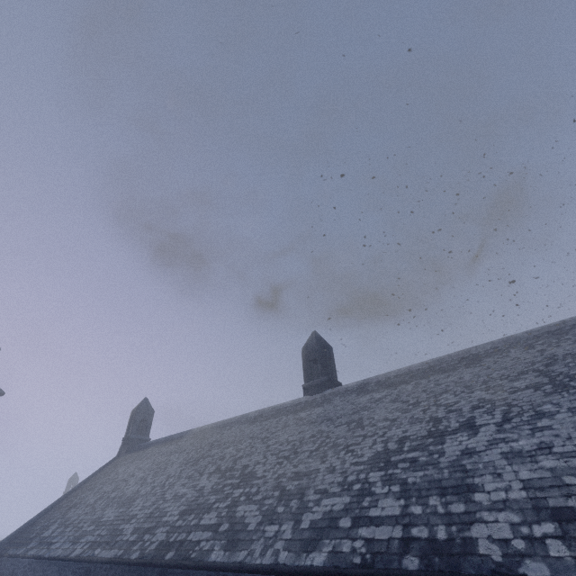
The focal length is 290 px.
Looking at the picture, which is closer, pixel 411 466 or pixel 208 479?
pixel 411 466

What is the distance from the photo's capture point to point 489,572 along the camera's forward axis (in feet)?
15.9

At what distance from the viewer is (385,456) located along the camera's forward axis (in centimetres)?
880

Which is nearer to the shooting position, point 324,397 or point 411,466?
point 411,466

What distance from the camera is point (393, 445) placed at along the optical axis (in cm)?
915

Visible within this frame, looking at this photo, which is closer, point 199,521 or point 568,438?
point 568,438

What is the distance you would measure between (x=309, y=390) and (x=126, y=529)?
10.2m

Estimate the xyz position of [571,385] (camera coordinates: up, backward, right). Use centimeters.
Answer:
(-265, -783, 772)

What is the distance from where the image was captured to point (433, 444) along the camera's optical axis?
830cm

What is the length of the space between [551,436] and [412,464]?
10.8ft

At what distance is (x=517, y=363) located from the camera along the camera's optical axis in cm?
1007

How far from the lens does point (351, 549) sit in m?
6.47

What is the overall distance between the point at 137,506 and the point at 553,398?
17260 millimetres

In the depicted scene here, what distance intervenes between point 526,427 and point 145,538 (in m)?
13.4

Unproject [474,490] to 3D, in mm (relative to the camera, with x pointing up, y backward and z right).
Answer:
(-4461, -6359, 4124)

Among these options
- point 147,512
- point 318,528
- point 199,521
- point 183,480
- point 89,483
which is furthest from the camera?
point 89,483

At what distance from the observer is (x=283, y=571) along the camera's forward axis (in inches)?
269

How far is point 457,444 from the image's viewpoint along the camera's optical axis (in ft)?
25.7

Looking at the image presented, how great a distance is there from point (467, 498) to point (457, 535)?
2.91 feet

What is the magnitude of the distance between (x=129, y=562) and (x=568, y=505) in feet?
42.6

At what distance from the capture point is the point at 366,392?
1390 centimetres

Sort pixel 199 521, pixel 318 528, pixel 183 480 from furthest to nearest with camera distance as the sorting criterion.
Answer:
1. pixel 183 480
2. pixel 199 521
3. pixel 318 528

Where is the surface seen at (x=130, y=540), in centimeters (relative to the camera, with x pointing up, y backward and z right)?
(-990, -1130, -620)
